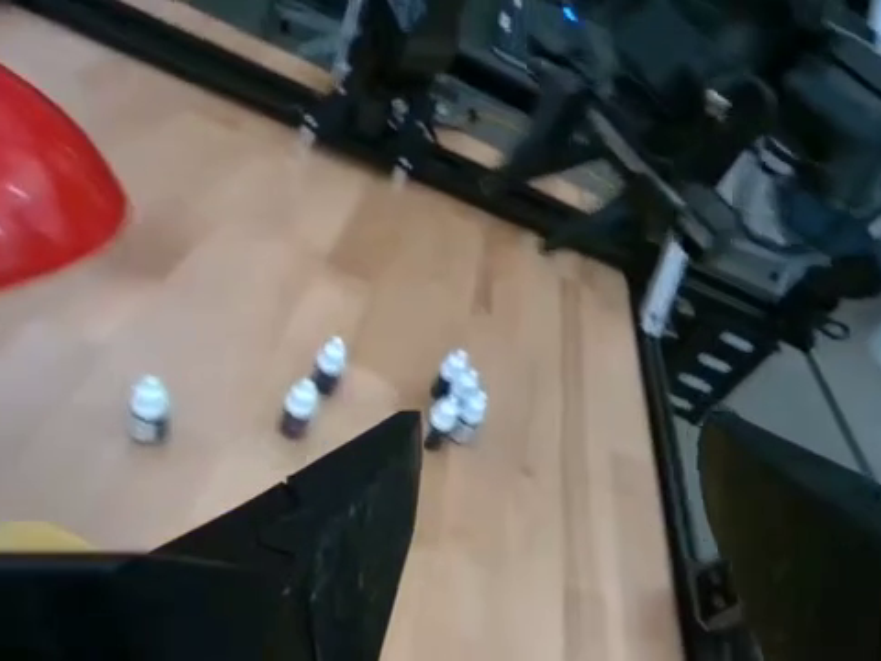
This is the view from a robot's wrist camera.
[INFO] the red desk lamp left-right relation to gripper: Left
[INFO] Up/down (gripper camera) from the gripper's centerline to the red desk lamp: Up
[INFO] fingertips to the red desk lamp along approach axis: 108 millimetres
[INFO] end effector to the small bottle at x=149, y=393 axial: 198 millimetres
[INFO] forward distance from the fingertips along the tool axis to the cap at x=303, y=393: 239 millimetres
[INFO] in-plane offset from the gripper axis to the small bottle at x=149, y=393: Left by 206 millimetres, down by 85 millimetres
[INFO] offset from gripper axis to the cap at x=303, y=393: Left by 135 millimetres, down by 104 millimetres
